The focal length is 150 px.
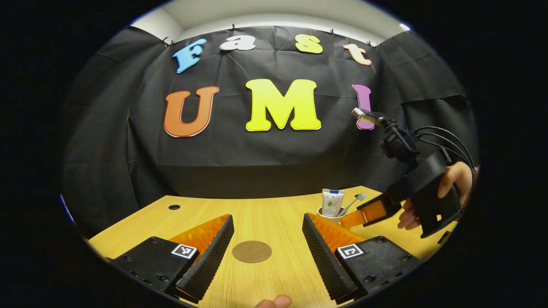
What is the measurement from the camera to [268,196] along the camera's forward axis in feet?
2.078

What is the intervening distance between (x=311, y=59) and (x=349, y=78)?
252 mm

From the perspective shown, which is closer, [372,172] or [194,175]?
[194,175]

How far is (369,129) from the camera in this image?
0.630 metres

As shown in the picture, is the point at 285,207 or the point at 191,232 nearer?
the point at 191,232

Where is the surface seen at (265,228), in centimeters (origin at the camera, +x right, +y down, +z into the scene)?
(-2.4, 25.0, 37.4)

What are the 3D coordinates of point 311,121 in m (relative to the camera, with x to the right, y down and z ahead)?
(0.173, -0.169, 0.635)

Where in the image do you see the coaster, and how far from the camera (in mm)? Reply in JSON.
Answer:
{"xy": [252, 251], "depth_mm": 255}

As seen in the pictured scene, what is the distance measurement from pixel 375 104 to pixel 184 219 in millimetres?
1077

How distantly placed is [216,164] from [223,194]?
0.533 feet

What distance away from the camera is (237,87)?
611 millimetres

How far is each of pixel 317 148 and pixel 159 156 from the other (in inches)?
29.60

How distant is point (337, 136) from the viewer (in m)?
0.644

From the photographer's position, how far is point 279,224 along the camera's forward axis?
395 millimetres

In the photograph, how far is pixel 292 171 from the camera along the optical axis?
2.075 ft

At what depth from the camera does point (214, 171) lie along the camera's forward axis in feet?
1.913

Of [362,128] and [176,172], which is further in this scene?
[362,128]

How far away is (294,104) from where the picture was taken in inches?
24.81
